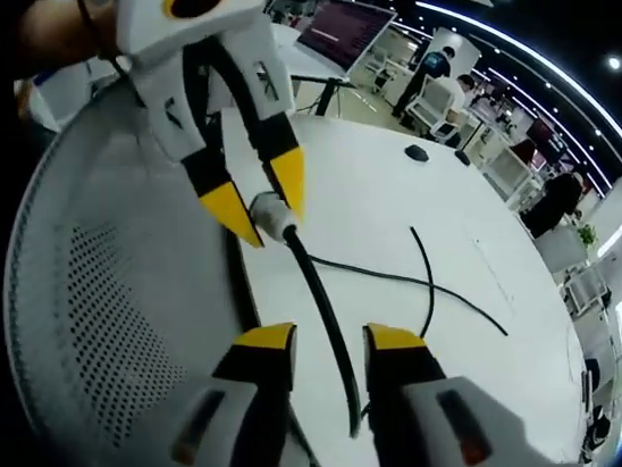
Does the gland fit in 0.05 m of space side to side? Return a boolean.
true
